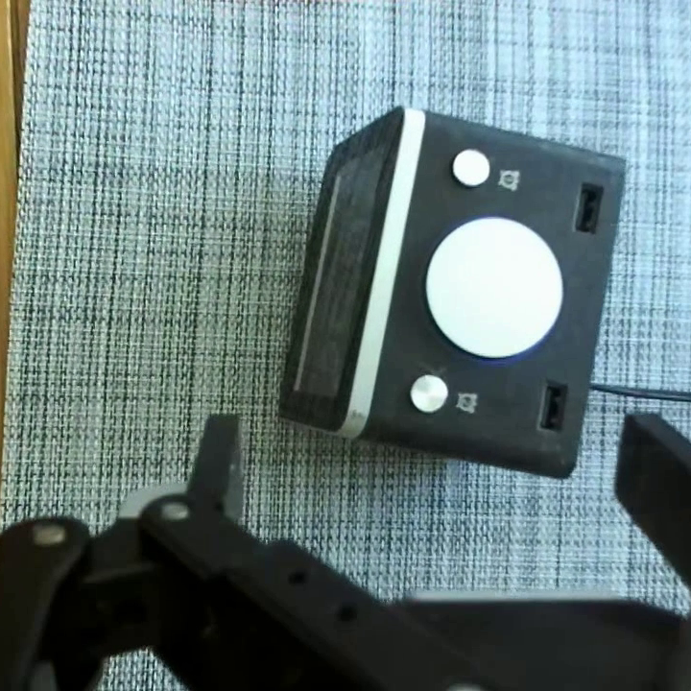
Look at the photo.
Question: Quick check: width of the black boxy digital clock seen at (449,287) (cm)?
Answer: Roughly 10.0 cm.

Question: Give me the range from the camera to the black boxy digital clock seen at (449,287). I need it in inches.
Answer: Roughly 7.9 in from the viewpoint.

